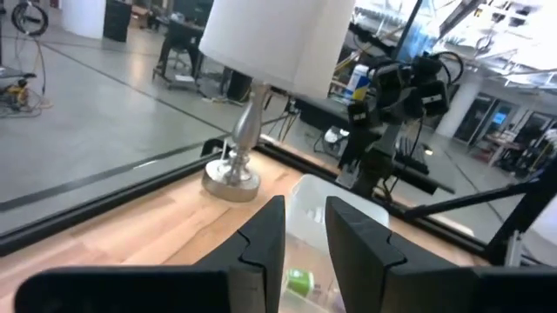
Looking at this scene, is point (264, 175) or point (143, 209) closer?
point (143, 209)

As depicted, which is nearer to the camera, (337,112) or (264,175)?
(264,175)

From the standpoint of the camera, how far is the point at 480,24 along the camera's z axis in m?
4.216

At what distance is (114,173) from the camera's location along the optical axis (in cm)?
197.3

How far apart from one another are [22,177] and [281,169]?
1.792 m

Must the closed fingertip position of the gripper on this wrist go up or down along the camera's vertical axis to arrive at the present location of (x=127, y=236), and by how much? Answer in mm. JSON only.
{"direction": "down", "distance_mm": 92}

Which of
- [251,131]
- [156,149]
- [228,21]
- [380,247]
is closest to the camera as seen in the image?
[380,247]

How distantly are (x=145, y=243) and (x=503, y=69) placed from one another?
215.59 inches

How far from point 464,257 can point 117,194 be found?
2.501 feet

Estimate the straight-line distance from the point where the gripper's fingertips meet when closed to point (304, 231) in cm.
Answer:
43.0

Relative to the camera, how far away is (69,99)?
2784 mm

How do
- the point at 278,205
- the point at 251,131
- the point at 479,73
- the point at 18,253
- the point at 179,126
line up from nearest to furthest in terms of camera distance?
the point at 278,205, the point at 18,253, the point at 251,131, the point at 179,126, the point at 479,73

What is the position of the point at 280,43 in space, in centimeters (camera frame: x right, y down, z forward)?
(0.0, -18.0, 43.4)

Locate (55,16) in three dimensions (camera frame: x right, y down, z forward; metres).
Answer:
(-3.659, -2.310, 4.523)

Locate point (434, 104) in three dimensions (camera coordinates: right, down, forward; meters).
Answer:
(0.289, -0.102, 0.526)

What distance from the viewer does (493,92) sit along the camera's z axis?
14.364 feet

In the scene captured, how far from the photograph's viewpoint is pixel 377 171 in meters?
0.792

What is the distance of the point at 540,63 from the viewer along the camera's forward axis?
4.052 metres

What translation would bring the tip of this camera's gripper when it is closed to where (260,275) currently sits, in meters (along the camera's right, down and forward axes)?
(-0.014, 0.003, -0.056)

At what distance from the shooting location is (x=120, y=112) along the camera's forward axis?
9.406ft

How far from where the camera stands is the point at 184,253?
0.402m

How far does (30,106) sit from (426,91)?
316.6 centimetres

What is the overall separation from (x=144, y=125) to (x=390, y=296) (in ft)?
10.016

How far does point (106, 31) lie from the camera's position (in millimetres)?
4847

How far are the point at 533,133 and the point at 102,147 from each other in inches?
221.03

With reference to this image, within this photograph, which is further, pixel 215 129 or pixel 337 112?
pixel 215 129

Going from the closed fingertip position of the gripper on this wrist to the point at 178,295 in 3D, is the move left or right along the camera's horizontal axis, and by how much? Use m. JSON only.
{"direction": "left", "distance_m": 0.023}
